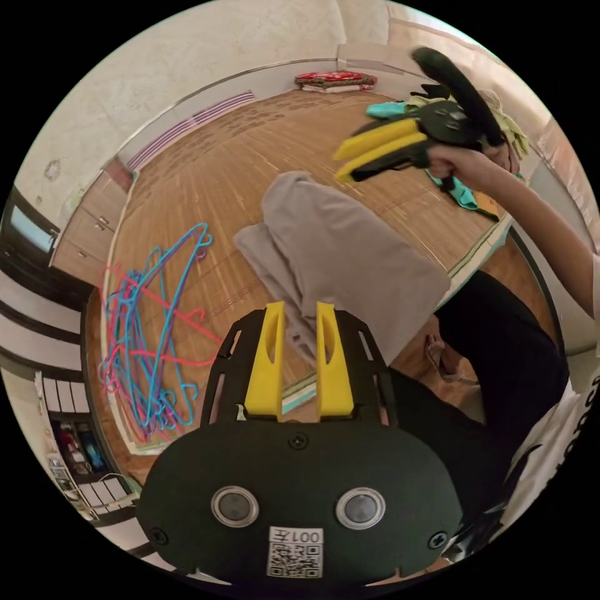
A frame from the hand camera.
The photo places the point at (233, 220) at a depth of 0.36 m.
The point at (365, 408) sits 0.06 m from the camera.
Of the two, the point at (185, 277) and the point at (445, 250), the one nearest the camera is the point at (445, 250).
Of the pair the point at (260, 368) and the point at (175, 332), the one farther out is the point at (175, 332).
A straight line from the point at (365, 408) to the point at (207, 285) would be 0.35 m long.
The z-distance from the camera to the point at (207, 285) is 0.32 m.
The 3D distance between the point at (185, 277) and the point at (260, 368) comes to 0.34 m.
